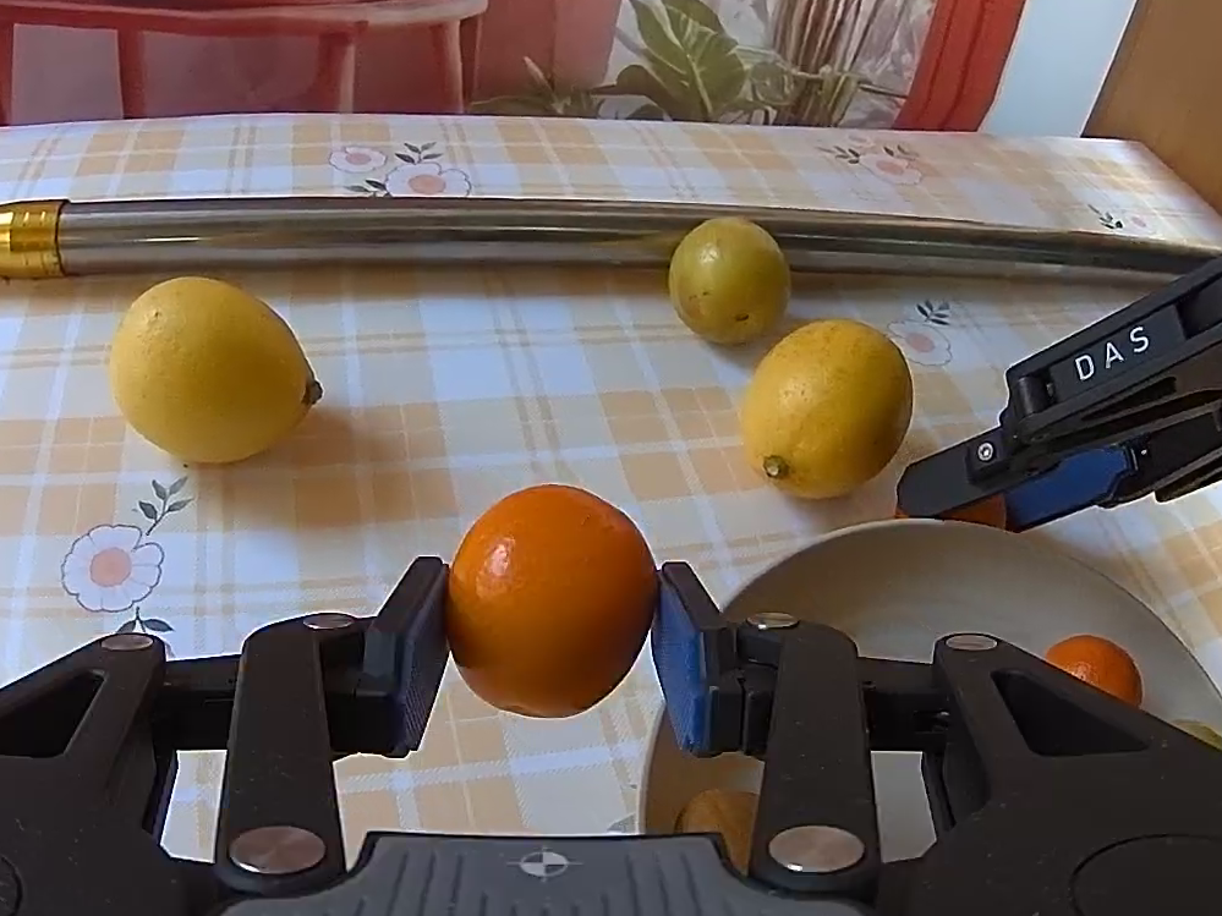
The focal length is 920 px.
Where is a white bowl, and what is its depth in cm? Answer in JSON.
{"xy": [905, 582], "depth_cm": 25.8}
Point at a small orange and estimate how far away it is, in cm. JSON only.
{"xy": [552, 582], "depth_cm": 13.9}
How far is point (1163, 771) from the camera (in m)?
0.061
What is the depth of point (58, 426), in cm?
27.6
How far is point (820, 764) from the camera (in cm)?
7.2
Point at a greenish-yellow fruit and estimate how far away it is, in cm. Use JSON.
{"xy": [206, 367], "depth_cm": 24.6}
